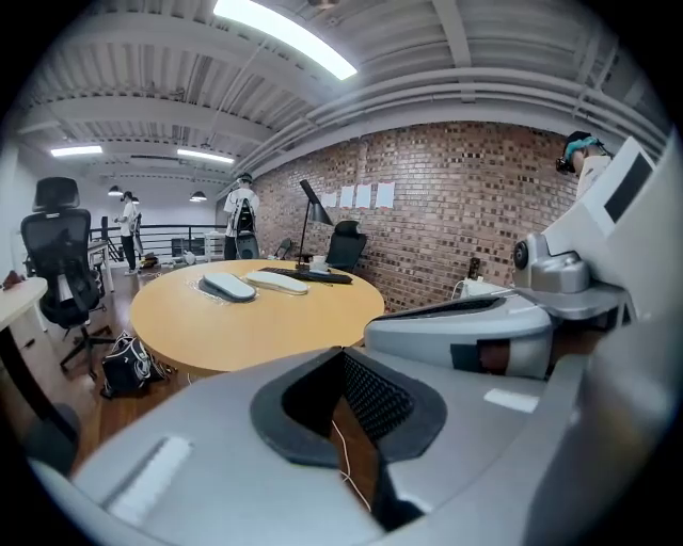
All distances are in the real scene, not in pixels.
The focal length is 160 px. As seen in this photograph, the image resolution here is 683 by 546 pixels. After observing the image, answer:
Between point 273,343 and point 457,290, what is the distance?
5.514 feet

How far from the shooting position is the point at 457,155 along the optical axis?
1.195 meters

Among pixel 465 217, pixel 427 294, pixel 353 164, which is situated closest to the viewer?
pixel 465 217

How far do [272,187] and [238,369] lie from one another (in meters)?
3.973

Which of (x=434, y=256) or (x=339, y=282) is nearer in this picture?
(x=339, y=282)

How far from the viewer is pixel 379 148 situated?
1.701m

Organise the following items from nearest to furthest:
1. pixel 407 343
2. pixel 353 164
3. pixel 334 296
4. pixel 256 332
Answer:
pixel 407 343
pixel 256 332
pixel 334 296
pixel 353 164

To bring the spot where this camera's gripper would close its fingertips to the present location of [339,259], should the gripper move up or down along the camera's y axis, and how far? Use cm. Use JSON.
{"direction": "up", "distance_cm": 17.7}

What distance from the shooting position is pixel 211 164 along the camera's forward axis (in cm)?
342.1

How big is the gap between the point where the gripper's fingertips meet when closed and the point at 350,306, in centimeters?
42.2

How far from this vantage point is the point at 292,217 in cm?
288.1

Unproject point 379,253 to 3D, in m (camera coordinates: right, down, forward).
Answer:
(0.466, -0.211, 1.880)

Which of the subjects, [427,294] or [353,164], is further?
[353,164]

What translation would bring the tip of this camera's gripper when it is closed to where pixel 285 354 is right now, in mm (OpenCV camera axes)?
(-112, 106, 168)

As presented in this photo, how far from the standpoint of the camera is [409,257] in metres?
1.664

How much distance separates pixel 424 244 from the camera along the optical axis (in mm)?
1551

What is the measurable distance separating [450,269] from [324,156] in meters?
2.414

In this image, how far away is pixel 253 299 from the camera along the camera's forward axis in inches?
18.95

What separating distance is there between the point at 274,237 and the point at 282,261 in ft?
8.359

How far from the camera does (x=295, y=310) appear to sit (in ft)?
1.483

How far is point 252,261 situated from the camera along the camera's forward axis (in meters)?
1.013

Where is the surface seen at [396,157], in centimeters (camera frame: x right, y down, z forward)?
(65.4, -132.6, 159.2)

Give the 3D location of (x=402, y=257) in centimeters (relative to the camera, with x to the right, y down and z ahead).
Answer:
(69.1, -14.8, 170.7)

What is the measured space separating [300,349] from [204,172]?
594.8 centimetres

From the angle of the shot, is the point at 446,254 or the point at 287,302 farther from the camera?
the point at 446,254

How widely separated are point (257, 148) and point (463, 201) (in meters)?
3.635

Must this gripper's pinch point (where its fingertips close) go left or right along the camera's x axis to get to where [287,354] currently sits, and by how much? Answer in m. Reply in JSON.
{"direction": "left", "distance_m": 0.108}
